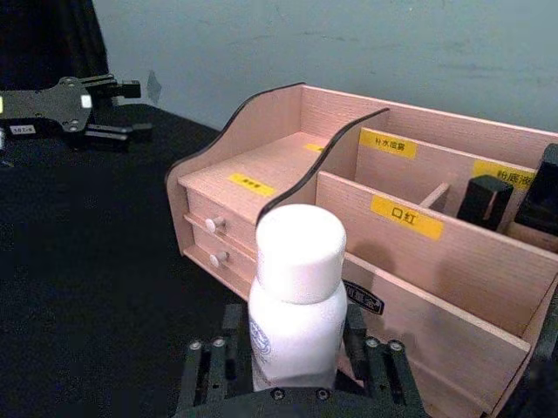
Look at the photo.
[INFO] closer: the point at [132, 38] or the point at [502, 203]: the point at [502, 203]
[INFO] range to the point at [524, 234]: 20.3 cm
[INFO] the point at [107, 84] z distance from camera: 36.5 cm
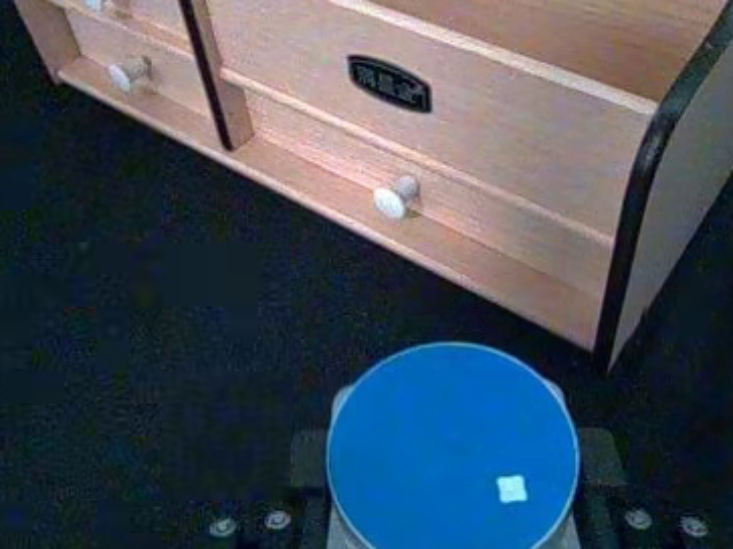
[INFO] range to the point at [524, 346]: 25.3 cm
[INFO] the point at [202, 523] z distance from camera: 23.0 cm
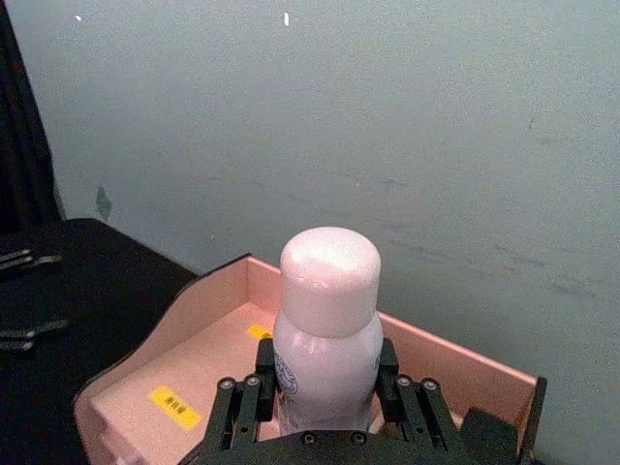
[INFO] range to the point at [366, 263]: 12.1 cm
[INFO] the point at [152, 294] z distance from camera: 56.9 cm
